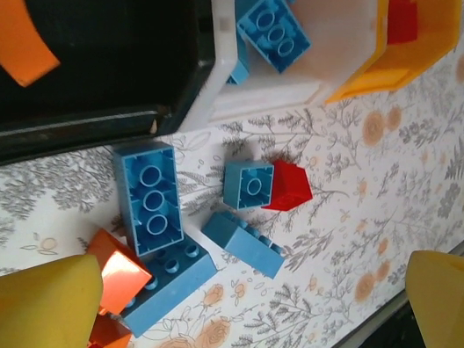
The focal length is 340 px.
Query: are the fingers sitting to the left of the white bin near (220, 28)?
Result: No.
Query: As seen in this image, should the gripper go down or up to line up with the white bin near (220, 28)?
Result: Up.
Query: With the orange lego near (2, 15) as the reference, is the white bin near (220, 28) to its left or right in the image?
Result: Right.
